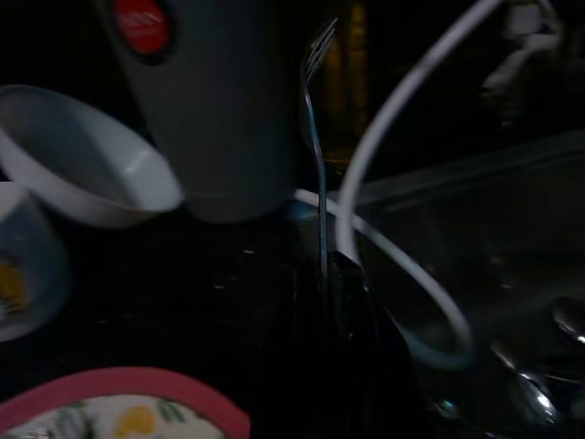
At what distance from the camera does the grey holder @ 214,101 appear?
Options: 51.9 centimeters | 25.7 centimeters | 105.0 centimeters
25.7 centimeters
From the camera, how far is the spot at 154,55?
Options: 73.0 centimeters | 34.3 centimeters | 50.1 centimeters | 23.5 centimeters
23.5 centimeters
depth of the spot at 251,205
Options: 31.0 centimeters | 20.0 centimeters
31.0 centimeters
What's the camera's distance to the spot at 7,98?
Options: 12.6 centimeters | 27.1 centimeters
27.1 centimeters
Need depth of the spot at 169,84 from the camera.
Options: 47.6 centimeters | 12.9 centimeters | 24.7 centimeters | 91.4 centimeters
24.7 centimeters
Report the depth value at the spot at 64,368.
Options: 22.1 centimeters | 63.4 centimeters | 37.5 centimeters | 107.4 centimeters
22.1 centimeters
